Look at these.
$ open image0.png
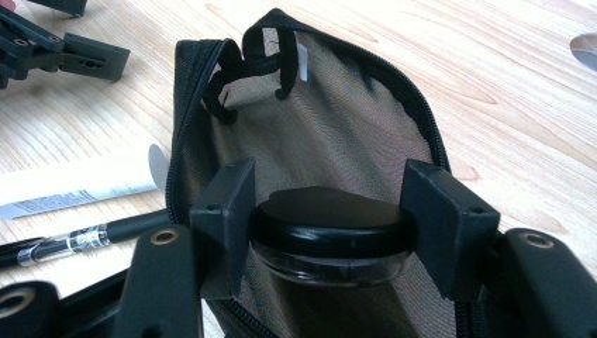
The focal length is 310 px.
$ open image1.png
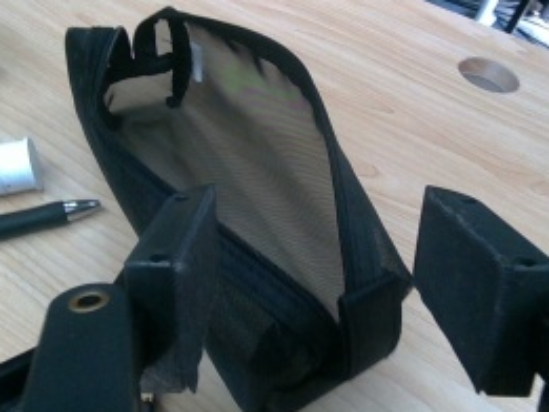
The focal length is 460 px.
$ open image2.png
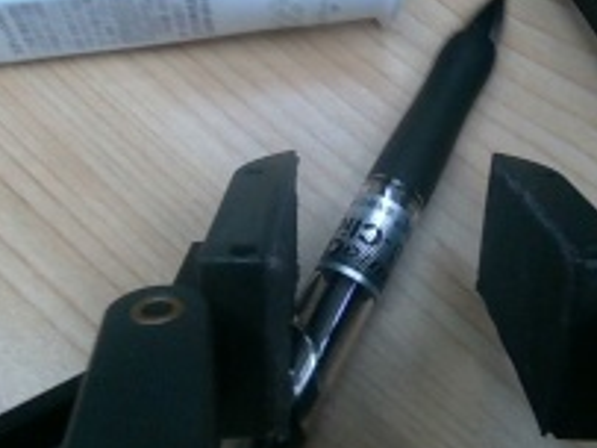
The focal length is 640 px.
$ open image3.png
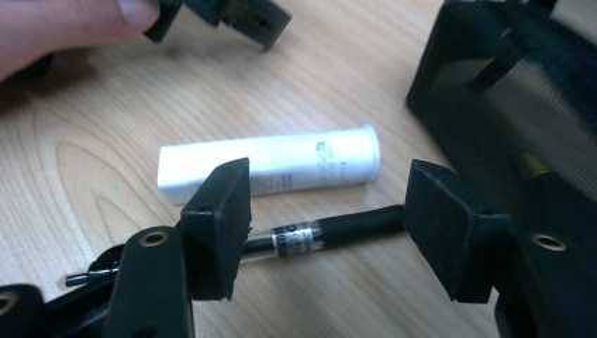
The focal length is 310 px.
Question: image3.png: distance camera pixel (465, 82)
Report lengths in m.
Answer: 0.120 m.

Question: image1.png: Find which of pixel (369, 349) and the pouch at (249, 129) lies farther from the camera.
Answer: The pouch at (249, 129).

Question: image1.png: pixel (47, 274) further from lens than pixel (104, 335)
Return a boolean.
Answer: True

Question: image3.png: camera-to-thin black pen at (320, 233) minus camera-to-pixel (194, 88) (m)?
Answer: -0.049 m.

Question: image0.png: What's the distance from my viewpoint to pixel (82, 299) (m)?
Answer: 0.061 m.

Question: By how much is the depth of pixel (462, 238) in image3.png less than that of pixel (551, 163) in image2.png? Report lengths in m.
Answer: 0.053 m.

